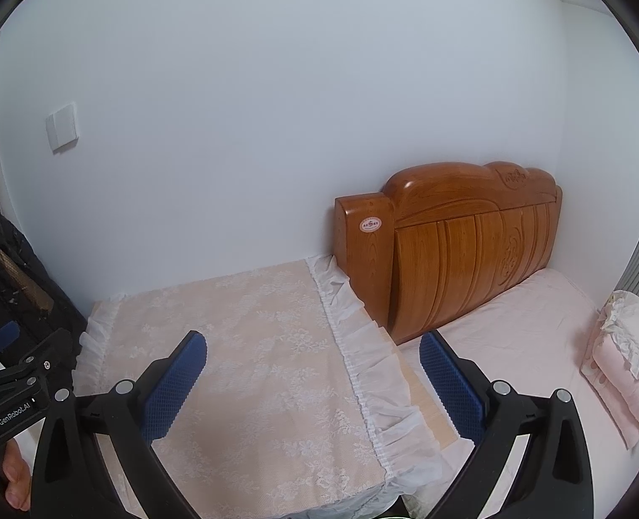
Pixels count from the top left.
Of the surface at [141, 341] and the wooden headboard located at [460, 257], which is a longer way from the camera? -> Of the surface at [141, 341] and the wooden headboard located at [460, 257], the more remote from the camera is the wooden headboard located at [460, 257].
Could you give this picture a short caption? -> Gripper reaching into a bedroom corner
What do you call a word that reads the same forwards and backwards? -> A word that reads the same in both directions is called a palindrome.
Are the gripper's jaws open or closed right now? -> The gripper's jaws are wide open, with nothing held between them.
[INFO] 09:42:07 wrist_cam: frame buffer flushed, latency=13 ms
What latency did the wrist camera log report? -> The log reported a latency of 13 ms.
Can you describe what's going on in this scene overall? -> A black gripper with blue textured pads reaches into the corner of a bedroom with plain pale walls. Ahead of it are a surface draped in a beige floral cloth with white ruffles and a bed with pale pink bedding and a carved wooden headboard. A white switch plate is on the wall, and some dark items sit at the left edge.
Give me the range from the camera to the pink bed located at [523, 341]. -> The depth at the pink bed located at [523, 341] is 78.7 centimeters.
